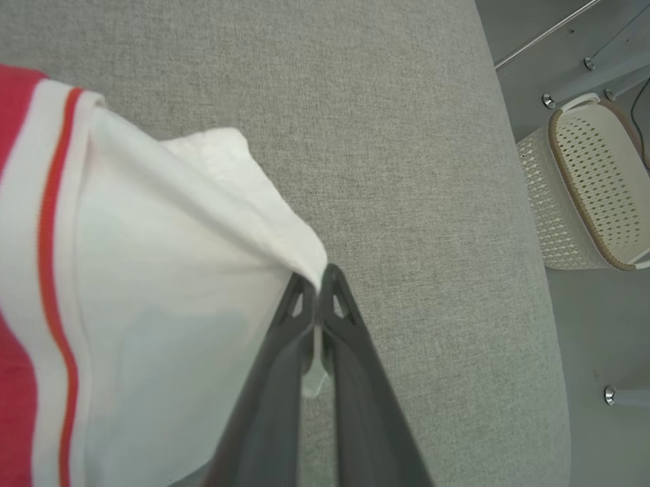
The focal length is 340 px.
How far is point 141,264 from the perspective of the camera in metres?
0.12

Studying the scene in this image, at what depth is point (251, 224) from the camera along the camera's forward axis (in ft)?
0.43

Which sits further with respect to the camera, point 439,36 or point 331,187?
point 439,36

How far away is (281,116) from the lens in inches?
6.26

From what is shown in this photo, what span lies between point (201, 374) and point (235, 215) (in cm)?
6.1

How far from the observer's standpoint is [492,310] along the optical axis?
7.45 inches

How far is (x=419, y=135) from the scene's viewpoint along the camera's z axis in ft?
0.63

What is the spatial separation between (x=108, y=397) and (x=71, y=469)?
0.03 metres

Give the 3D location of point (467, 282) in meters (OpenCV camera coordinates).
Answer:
(0.075, 0.021, 0.185)

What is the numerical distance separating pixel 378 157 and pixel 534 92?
94.5 cm

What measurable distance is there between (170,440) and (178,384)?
2.0 cm

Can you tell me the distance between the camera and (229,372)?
12.8 cm

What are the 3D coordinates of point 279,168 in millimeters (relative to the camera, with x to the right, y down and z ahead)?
(-20, -34, 153)

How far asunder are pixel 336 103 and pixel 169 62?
80mm

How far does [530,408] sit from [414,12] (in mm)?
246

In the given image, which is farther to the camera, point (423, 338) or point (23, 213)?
point (423, 338)

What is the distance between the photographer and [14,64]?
4.64 inches

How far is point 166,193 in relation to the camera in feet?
0.41

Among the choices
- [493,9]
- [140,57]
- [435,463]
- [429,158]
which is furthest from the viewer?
[493,9]

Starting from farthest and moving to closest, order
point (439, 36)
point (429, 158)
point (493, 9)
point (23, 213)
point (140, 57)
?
1. point (493, 9)
2. point (439, 36)
3. point (429, 158)
4. point (140, 57)
5. point (23, 213)

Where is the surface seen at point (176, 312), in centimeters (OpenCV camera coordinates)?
(-5.6, 2.6, 12.5)

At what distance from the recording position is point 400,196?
0.18m

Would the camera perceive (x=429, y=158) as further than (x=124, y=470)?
Yes
